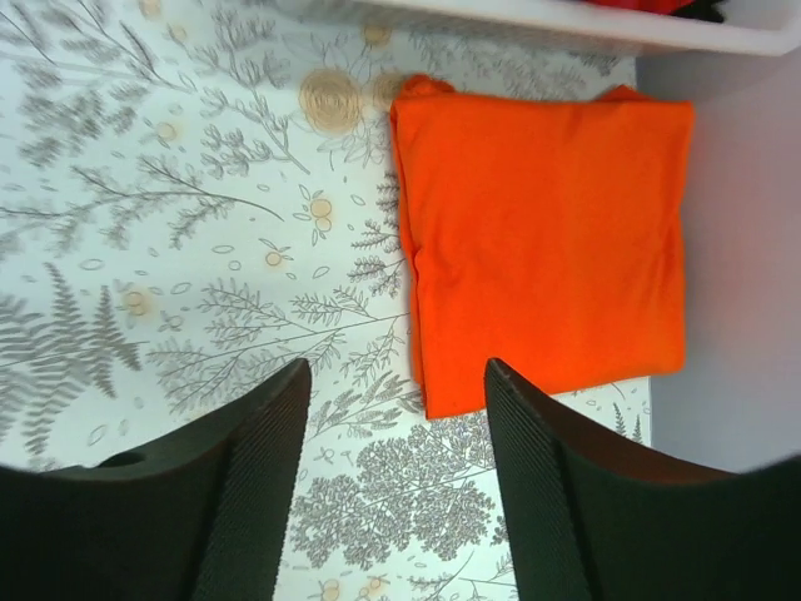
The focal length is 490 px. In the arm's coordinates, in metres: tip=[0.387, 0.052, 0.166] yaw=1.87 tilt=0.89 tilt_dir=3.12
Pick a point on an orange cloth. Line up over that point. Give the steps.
Orange cloth: at (538, 207)
Where the gripper would land: (305, 326)
Offset right in the image ~ 0.149 m
Offset up in the image ~ 0.075 m
Image right, in the arm's axes = (cos(yaw), sin(yaw)) = (cos(1.87), sin(1.87)) = (-0.295, 0.956)
Image up, in the arm's axes = (-sin(yaw), cos(yaw)) = (-0.956, -0.295)
Move = offset right * image right + offset up * image up = 0.149 * (-0.295, 0.956) + 0.075 * (-0.956, -0.295) = (-0.116, 0.120) m
New position = tip + move = (0.387, 0.052) + (-0.116, 0.120) = (0.271, 0.172) m
Distance to move = sqrt((-0.116)**2 + 0.120**2) = 0.167 m
Already lined up (within 0.02 m)? 0.167 >= 0.02, so no
